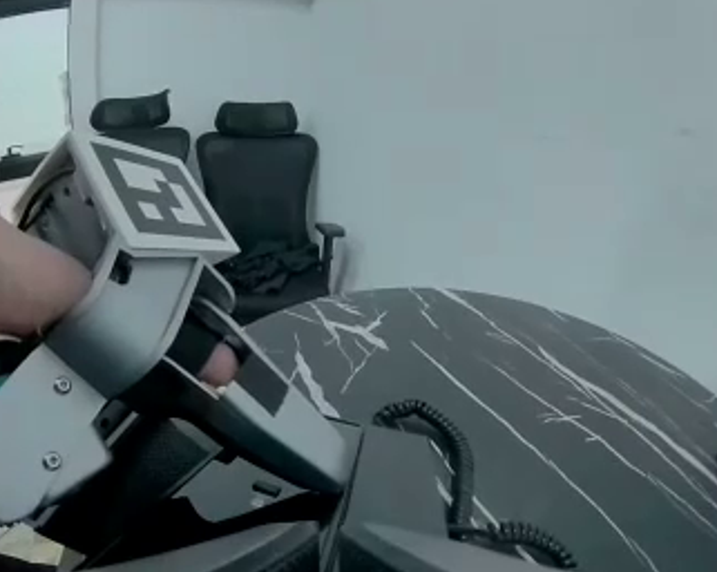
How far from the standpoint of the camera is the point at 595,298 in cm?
58.9

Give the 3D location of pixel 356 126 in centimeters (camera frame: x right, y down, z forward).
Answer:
(-0.2, -59.5, 124.5)

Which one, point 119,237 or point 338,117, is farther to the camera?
point 338,117

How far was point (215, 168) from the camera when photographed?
1.355 m

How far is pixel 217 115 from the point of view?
1.346 metres

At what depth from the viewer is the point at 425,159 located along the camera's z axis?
96.4 cm

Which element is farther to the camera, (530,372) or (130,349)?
(530,372)

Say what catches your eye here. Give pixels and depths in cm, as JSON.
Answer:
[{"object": "telephone", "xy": [371, 477], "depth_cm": 14.5}]

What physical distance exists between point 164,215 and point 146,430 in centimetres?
8.7

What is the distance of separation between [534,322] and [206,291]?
50.8 cm

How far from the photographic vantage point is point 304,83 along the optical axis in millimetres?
1529

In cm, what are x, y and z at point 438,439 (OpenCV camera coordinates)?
(6.8, 12.3, 25.5)

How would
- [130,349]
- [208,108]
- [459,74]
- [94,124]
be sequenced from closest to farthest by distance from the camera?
1. [130,349]
2. [459,74]
3. [94,124]
4. [208,108]

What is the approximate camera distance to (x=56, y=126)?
1203mm

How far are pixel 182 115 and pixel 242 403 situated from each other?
1.612m

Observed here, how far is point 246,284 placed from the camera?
3.662 feet

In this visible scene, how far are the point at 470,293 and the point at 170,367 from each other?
1.776 ft

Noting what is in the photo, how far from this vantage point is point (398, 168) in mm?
1068
